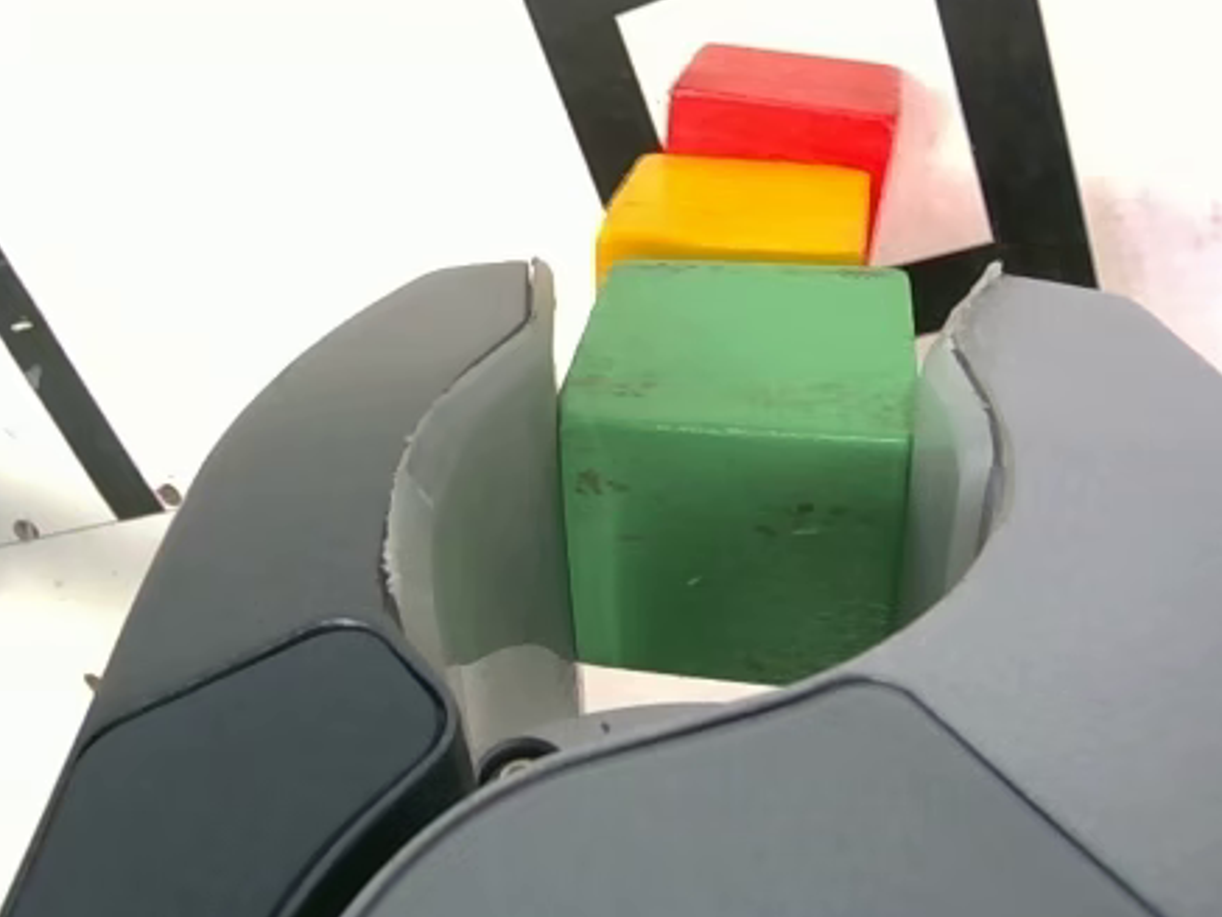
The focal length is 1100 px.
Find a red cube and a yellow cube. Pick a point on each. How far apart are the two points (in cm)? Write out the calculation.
Red cube: pixel (745, 104), depth ~ 19.2 cm
Yellow cube: pixel (683, 208), depth ~ 17.6 cm
Offset in the image plane ~ 2.4 cm
Depth offset = 19.2 - 17.6 = 1.6 cm
Total distance = sqrt(offset in the image plane**2 + depth offset**2) = sqrt(2.4**2 + 1.6**2) = 2.9 cm
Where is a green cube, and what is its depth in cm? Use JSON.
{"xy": [683, 518], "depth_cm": 11.0}
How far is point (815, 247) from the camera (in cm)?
16.2
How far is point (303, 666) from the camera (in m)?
0.07
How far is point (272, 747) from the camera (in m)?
0.07
